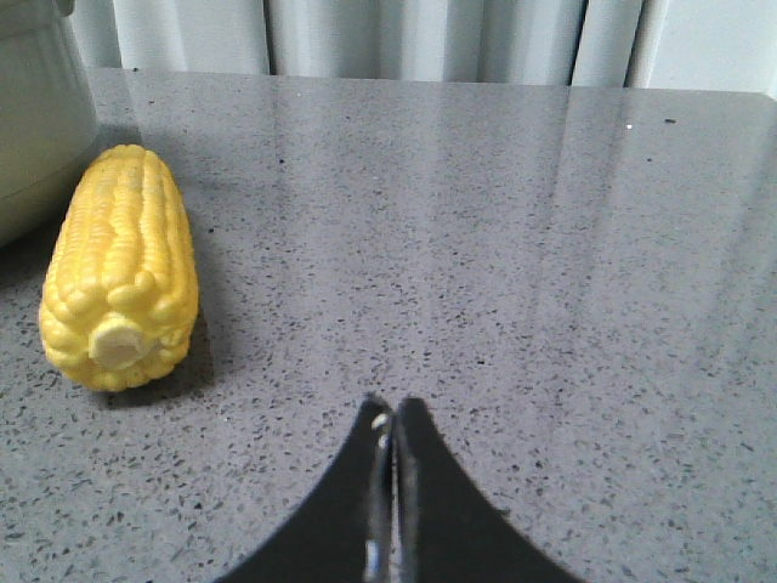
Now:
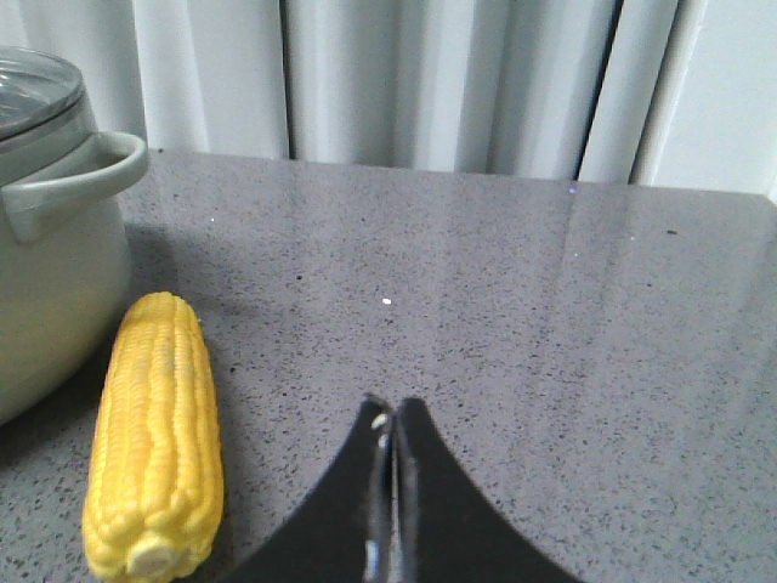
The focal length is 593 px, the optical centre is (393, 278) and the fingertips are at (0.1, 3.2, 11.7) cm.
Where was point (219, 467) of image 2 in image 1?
[192, 273]
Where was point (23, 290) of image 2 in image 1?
out of view
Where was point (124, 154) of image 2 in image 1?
out of view
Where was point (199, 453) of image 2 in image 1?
[169, 251]
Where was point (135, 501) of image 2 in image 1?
[94, 276]
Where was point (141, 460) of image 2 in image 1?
[102, 244]
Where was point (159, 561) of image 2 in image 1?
[126, 346]
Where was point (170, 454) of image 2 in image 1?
[135, 242]
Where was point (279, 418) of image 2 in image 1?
[262, 266]
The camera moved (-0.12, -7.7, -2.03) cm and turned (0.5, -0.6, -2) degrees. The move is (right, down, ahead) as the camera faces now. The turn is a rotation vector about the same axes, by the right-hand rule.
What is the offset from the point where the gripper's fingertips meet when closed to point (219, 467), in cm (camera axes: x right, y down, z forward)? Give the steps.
In image 1: (192, 273)
Lens distortion: small
Without the rotation = (192, 273) rotated by (-0.5, 0.6, 2) degrees = (199, 271)
Shift in y = 271 - 467 = -196 px
Pixels from centre = 271 - 278 = -7 px
Depth = (focal length × move down - pixels from centre × move ahead) / shift = (593 × (-7.7) - (-7) × (-2.03)) / (-196) = (-4566.1 - 14.21) / (-196) = -4580.31 / (-196) = 23.4 cm
Right of the camera = (x - centre x) × depth / focal length = (219 - 393) × 23.4 / 593 = -6.9 cm
Down from the camera = (y - centre y) × depth / focal length = (467 - 278) × 23.4 / 593 = 7.5 cm
Offset = (right, down, depth) - fingertips = (-6.9, 7.5, 23.4) - (0.1, 3.2, 11.7) = (-7.0, 4.3, 11.7) cm
Between the fingers? no
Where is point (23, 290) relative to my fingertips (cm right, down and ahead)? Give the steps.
In image 1: out of view, so can't triangulate
Estimated depth ≈ 25.0 cm
Right of the camera ≈ -15.4 cm
Down from the camera ≈ 0.5 cm
Offset = (right, down, depth) - fingertips = (-15.4, 0.5, 25.0) - (0.1, 3.2, 11.7) = (-15.5, -2.7, 13.3) cm
Between the fingers? no
